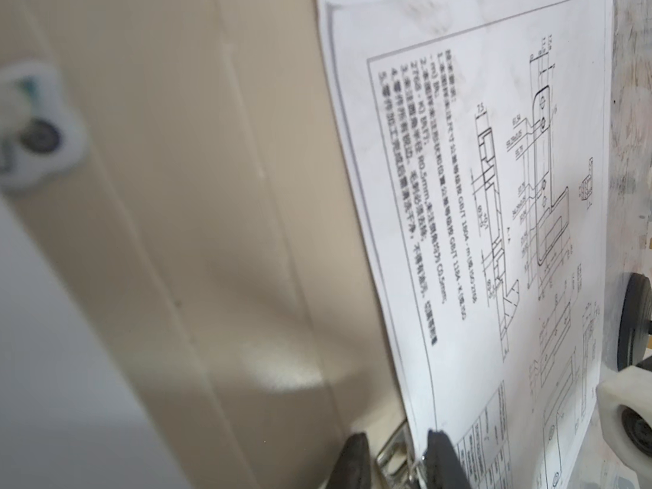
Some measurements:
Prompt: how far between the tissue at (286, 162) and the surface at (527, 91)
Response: I don't see a tissue.

Prompt: Tell me how far into the scene the surface at (514, 359) sits, measured from the camera.
Response: Approximately 16.6 centimeters.

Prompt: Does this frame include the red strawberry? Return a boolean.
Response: False

